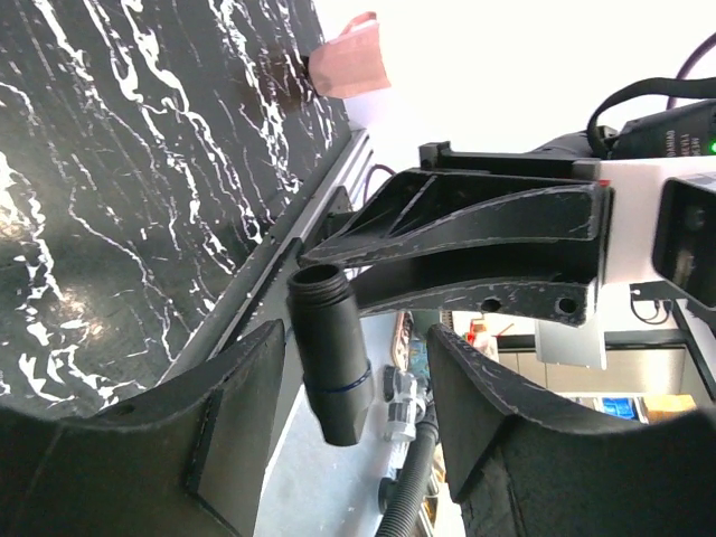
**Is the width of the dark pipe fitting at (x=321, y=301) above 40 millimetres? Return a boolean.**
false

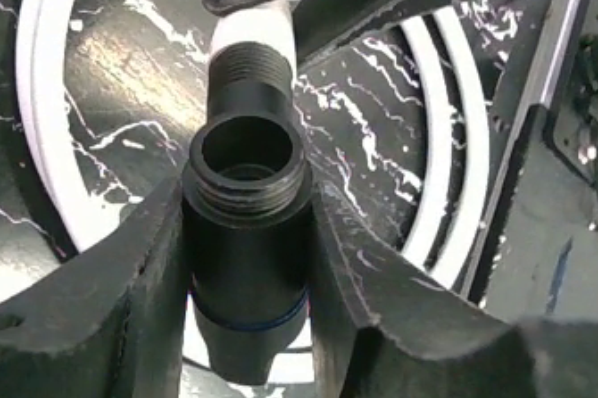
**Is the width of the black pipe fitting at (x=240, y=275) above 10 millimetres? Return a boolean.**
true

